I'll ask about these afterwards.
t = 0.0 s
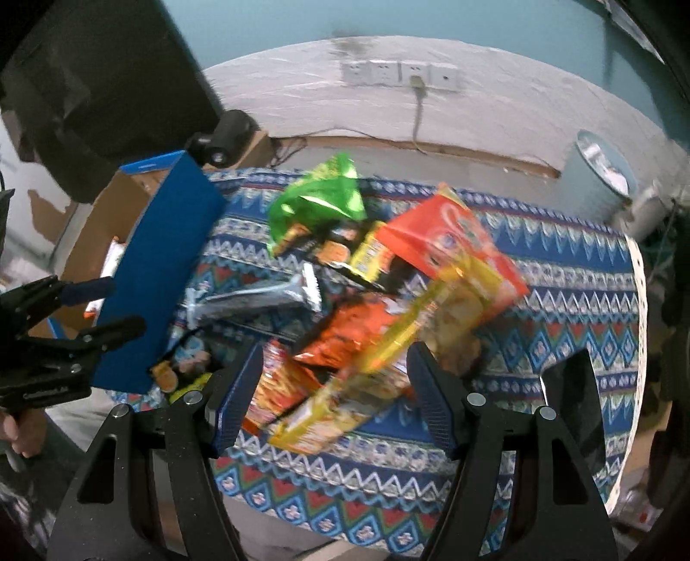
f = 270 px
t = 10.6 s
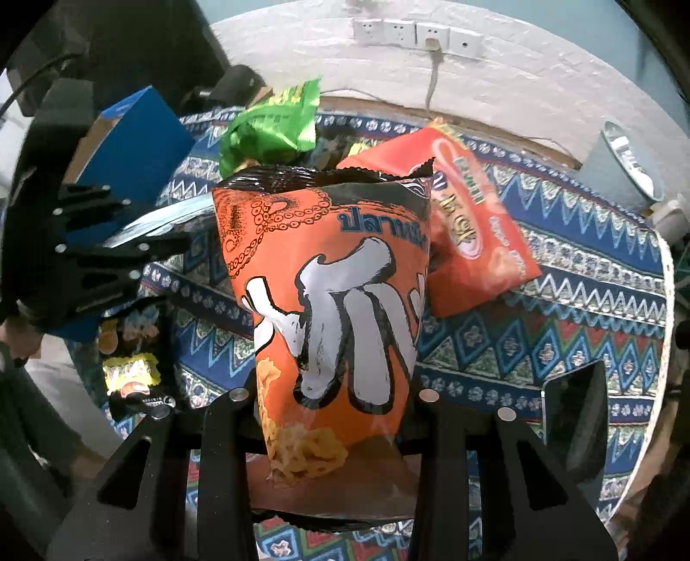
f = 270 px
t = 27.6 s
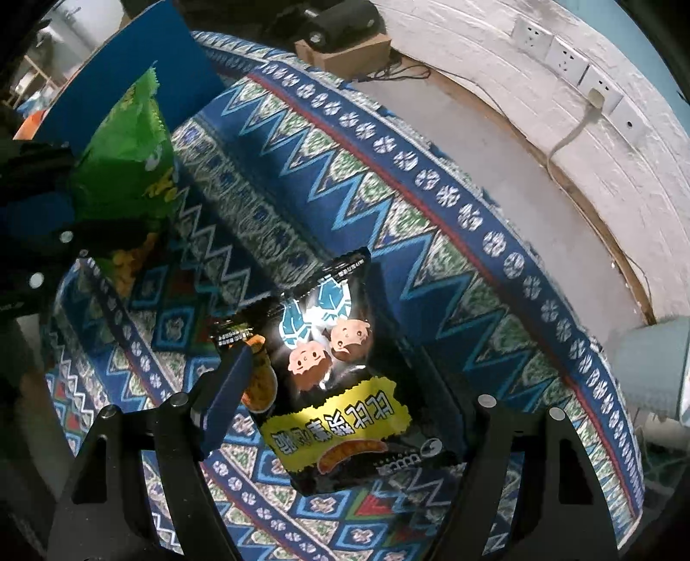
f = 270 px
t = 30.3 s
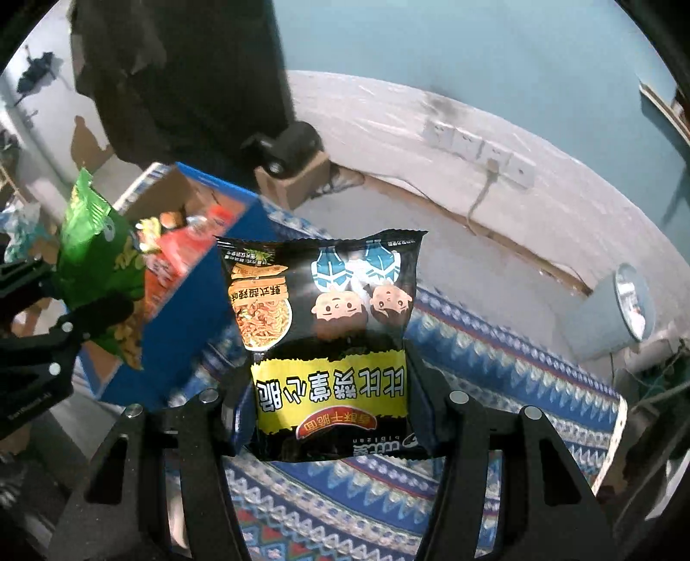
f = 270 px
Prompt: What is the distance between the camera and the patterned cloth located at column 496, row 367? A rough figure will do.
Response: 270 mm.

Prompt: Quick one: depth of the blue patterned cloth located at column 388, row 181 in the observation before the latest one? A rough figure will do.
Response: The blue patterned cloth located at column 388, row 181 in the observation before the latest one sits about 125 mm away.

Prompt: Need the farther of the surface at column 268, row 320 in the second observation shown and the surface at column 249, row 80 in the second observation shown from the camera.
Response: That's the surface at column 249, row 80 in the second observation shown.

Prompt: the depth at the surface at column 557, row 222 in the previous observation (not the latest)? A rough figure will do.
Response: It's roughly 451 mm from the lens.

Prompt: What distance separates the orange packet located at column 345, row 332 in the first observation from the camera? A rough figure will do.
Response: The depth is 203 mm.

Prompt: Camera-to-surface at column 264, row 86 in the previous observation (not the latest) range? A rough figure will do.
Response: Roughly 147 mm from the viewpoint.

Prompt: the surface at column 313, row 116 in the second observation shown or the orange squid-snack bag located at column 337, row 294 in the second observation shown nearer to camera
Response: Closer: the orange squid-snack bag located at column 337, row 294 in the second observation shown

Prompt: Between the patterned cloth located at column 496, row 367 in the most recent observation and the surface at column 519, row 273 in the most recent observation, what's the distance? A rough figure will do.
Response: The distance is about 629 mm.

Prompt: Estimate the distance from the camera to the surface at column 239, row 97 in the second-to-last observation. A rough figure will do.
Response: 151 mm.

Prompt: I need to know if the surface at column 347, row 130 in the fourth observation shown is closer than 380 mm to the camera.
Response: No.

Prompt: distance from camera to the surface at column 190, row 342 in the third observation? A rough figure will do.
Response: About 143 mm.

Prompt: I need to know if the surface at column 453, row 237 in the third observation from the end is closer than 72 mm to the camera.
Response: No.

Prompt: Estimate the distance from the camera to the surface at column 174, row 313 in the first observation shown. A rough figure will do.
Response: It's roughly 302 mm from the lens.

